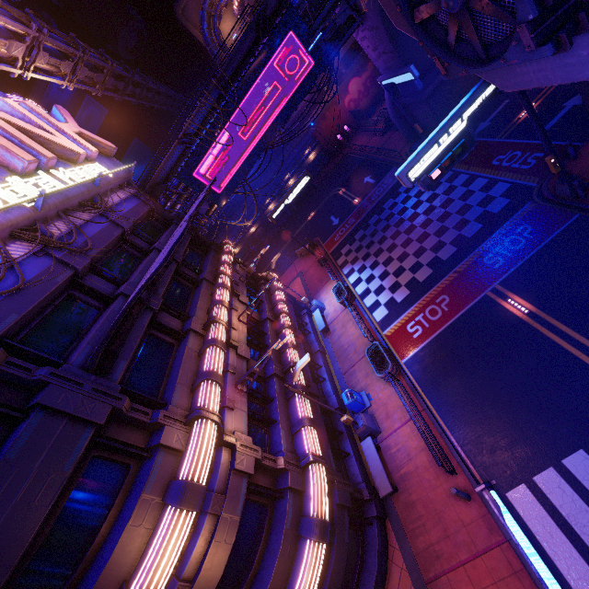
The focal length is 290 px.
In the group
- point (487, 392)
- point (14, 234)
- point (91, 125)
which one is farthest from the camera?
point (91, 125)

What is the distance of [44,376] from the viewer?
7.13 metres

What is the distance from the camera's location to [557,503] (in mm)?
9008

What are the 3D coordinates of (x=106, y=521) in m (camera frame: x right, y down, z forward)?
(-4.58, 5.52, 7.17)

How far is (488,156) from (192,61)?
204 feet

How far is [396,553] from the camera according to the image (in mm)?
11352

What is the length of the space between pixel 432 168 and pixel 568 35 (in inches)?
239

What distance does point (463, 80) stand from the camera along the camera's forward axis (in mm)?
23312

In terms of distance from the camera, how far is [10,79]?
56.6 meters

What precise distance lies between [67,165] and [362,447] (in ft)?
63.0

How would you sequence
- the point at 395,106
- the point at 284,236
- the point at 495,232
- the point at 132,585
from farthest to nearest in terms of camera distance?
the point at 284,236 → the point at 395,106 → the point at 495,232 → the point at 132,585

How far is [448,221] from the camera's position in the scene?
19281mm

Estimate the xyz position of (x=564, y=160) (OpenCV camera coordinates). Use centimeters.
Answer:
(1370, -679, 1494)

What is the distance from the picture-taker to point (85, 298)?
35.4 feet

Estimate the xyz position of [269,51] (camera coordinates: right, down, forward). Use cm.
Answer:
(-176, -1697, 2053)

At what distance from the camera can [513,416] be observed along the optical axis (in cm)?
1102

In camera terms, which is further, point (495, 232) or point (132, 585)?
point (495, 232)

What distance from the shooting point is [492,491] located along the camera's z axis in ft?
33.6

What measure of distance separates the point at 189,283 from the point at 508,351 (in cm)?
1579

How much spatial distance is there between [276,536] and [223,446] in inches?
127

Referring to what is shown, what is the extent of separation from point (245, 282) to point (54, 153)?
464 inches

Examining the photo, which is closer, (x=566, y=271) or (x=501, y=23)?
(x=501, y=23)

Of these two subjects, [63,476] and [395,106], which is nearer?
[63,476]
